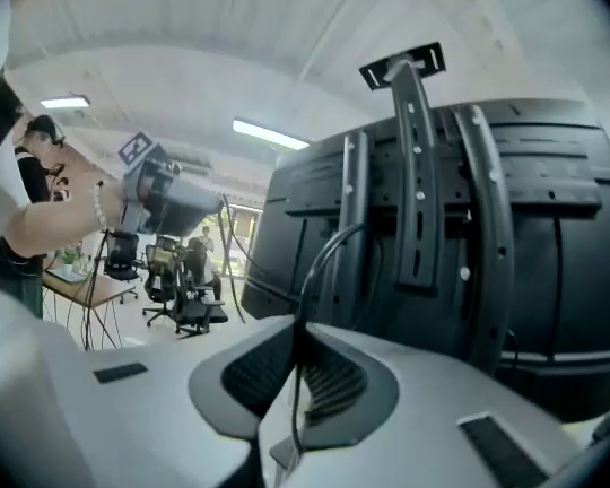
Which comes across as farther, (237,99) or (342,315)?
(237,99)

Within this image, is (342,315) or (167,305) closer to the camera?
(342,315)

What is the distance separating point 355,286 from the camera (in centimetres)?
27.0

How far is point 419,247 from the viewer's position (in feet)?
0.799

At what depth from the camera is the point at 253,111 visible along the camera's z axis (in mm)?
1817

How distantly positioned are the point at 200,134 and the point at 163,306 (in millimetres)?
2814

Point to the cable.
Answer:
(312, 269)

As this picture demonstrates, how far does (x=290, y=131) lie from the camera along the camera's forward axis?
7.152 feet

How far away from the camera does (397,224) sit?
303 millimetres

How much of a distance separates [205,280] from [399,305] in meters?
2.665

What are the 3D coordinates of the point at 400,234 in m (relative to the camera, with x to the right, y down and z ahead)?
(0.160, -0.014, 0.268)

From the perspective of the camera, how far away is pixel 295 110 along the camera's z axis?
1758 millimetres

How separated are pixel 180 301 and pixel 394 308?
2.003 m

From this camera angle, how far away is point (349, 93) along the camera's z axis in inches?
55.62

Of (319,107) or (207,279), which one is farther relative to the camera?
(207,279)

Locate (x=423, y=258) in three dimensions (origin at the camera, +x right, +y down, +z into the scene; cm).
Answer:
(18.3, 2.4, 23.8)

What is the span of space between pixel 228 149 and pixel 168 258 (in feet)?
6.495

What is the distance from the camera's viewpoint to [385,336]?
0.297 meters
